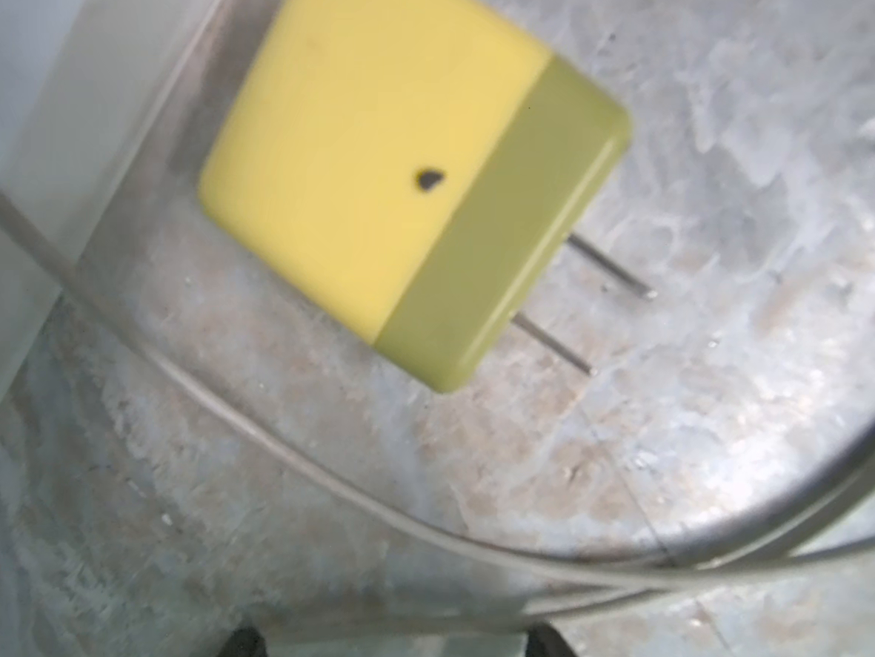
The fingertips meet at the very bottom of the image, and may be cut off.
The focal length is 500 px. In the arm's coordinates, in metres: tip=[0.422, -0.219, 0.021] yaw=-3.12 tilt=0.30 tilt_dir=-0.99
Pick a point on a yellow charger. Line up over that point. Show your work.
Yellow charger: pixel (384, 167)
Where the gripper would land: (403, 598)
Error right in the picture ≈ 0.001 m
Error up in the picture ≈ 0.080 m
Picture right, in the arm's axes = (cos(yaw), sin(yaw)) = (cos(-3.12), sin(-3.12)) = (-1.000, -0.022)
Picture up, in the arm's axes = (-sin(yaw), cos(yaw)) = (0.022, -1.000)
Move = error right * picture right + error up * picture up = 0.001 * (-1.000, -0.022) + 0.080 * (0.022, -1.000) = (0.001, -0.080) m
Goal = tip + move = (0.422, -0.219) + (0.001, -0.080) = (0.423, -0.299) m
Length of the move = sqrt(0.001^2 + (-0.080)^2) = 0.080 m
Lined up already (within 0.02 m)? 0.080 >= 0.02, so no
